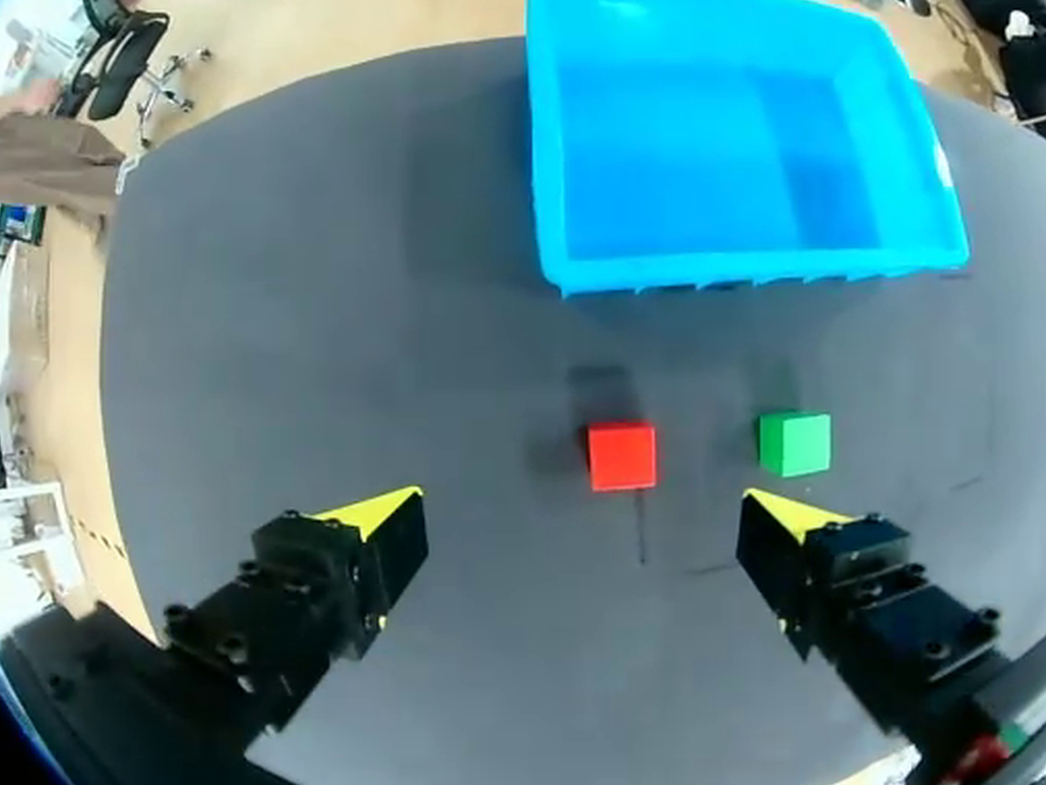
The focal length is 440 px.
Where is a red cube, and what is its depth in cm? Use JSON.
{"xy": [624, 450], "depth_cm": 19.5}
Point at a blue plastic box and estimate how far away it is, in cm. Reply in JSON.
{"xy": [734, 131], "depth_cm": 23.4}
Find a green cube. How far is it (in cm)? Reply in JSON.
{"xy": [794, 440], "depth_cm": 19.5}
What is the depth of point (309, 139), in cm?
23.8
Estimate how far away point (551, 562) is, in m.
0.216
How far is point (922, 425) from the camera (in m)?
0.225
